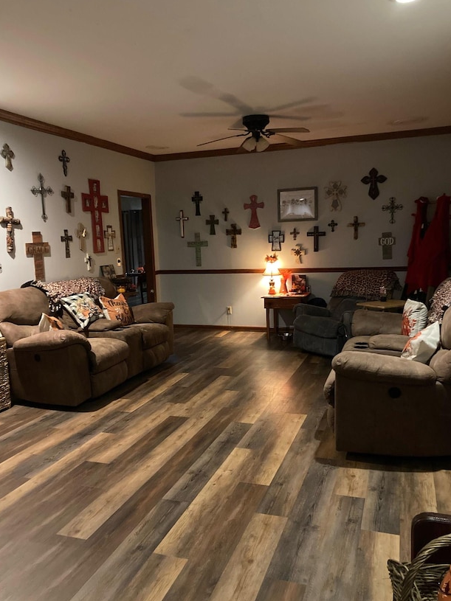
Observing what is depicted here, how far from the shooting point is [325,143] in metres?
6.30

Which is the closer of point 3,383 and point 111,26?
point 111,26

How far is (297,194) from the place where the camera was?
6526 millimetres

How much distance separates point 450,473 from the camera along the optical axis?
2738 mm

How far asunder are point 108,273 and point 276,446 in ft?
11.5

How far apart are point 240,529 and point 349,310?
378cm

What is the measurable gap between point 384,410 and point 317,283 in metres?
3.86

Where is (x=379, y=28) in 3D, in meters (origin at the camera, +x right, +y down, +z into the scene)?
(0.92, -1.62, 2.86)

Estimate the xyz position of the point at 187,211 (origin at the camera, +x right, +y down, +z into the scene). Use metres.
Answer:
(-0.55, -1.32, 7.10)

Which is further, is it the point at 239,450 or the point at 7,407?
the point at 7,407

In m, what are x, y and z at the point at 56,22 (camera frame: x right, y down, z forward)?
(-0.93, -1.54, 2.66)

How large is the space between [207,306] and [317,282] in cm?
168

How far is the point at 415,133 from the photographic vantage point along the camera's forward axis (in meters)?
5.91

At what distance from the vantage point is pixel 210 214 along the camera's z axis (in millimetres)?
6965

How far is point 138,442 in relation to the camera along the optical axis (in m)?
3.29

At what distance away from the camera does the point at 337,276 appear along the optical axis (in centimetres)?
649

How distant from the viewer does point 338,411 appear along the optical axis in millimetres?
2919

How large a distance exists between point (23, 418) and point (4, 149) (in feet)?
8.19

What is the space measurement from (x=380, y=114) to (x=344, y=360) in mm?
3271

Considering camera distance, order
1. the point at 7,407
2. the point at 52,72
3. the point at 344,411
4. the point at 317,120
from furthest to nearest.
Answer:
the point at 317,120, the point at 7,407, the point at 52,72, the point at 344,411

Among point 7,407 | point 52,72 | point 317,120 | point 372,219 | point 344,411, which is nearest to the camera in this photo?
point 344,411

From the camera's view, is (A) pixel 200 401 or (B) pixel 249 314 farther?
(B) pixel 249 314

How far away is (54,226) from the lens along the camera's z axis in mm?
5167
